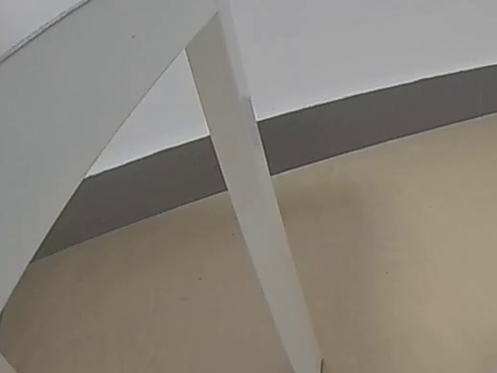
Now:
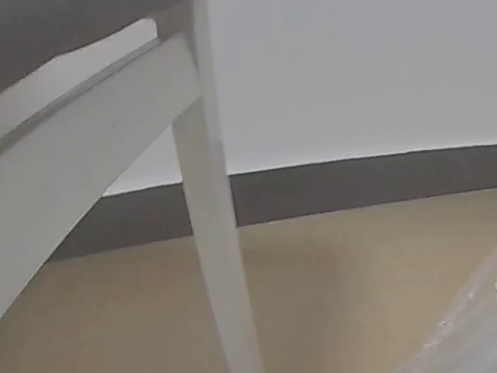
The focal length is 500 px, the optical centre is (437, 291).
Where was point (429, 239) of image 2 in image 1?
[455, 168]
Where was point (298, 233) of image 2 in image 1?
[318, 178]
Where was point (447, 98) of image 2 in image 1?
[455, 19]
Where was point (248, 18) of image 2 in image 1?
out of view
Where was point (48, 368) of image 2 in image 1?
[80, 355]
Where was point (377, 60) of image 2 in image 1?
out of view
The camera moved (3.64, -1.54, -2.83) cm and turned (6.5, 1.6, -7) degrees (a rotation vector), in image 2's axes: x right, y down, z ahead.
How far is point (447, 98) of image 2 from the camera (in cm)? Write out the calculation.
Match in image 1: (455, 19)
Lens distortion: too large to triangulate
Depth ≈ 77.5 cm
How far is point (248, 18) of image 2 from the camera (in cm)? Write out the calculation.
Match in image 1: out of view, so can't triangulate
Depth ≈ 57.5 cm
